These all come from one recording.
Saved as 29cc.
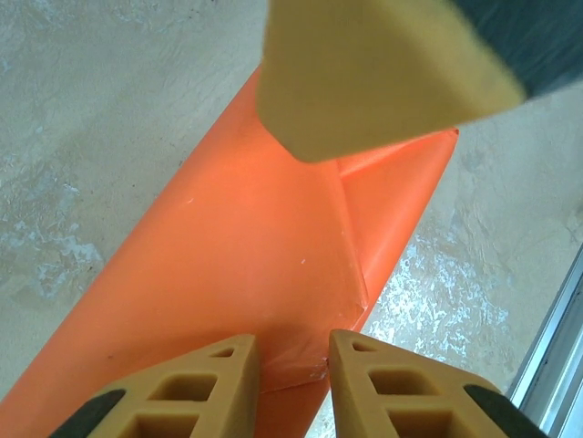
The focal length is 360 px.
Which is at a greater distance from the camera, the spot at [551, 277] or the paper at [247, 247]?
The spot at [551, 277].
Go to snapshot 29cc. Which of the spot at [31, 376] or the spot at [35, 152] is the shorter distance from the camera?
The spot at [31, 376].
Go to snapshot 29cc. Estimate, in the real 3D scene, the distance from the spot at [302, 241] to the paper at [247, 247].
1.5 cm.
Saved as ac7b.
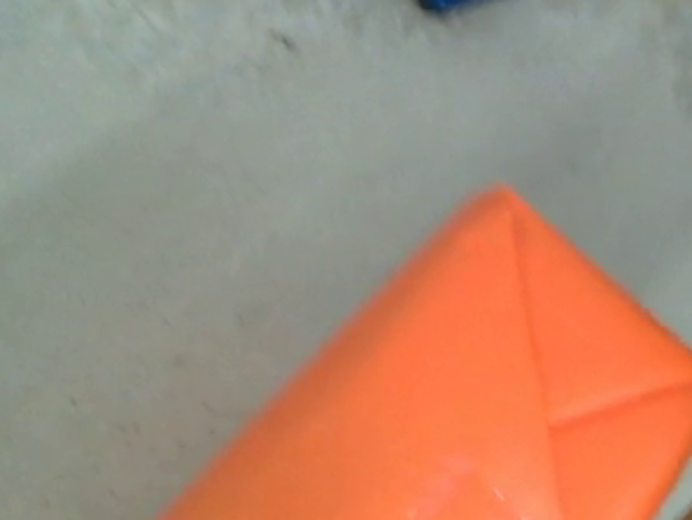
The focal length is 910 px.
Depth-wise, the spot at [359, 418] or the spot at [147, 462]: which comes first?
The spot at [359, 418].
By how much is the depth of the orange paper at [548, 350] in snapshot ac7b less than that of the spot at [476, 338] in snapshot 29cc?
9.0 cm.
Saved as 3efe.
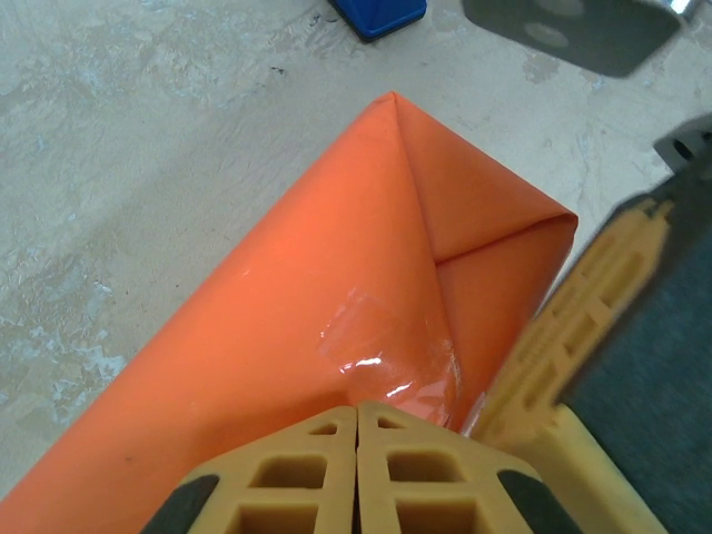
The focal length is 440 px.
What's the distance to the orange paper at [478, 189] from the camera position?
11.6 cm.
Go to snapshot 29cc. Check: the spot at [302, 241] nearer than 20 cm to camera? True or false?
True.
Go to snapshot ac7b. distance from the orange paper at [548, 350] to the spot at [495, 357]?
1.2 cm.
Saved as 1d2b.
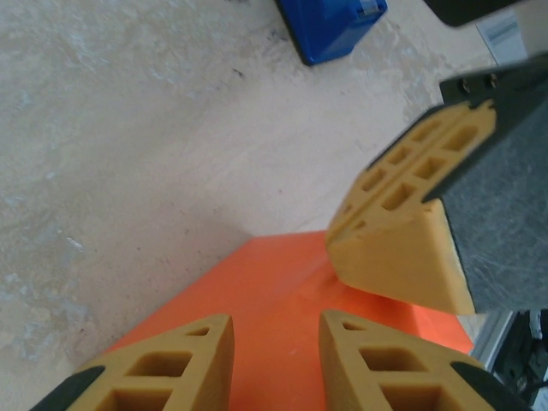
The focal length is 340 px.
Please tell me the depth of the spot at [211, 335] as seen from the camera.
7.6 cm.
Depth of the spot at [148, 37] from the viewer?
25.4 cm.
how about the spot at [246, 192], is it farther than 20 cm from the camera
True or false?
True.
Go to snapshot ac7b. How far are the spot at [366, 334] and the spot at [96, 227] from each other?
17.2 cm.
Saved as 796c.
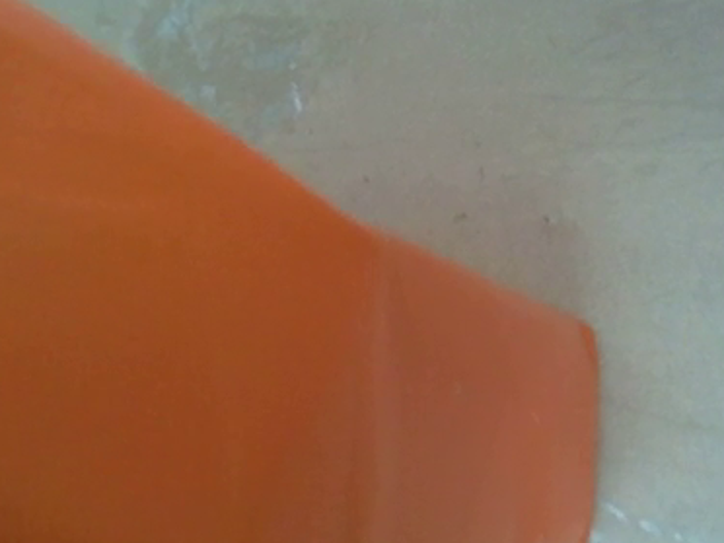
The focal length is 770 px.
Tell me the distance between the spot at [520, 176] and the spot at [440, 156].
2.7 cm.
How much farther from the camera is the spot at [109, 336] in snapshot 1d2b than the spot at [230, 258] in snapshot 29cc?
12.3 cm.
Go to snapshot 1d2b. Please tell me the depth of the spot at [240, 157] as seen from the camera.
27.4 cm.
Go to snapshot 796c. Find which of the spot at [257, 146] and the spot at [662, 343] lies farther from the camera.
The spot at [257, 146].
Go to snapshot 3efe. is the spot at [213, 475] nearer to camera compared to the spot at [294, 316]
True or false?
True.
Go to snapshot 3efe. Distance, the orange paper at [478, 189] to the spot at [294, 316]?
6.0 cm.
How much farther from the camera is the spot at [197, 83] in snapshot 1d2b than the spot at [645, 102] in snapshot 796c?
5.3 cm.
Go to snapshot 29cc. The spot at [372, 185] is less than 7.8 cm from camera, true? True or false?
False.
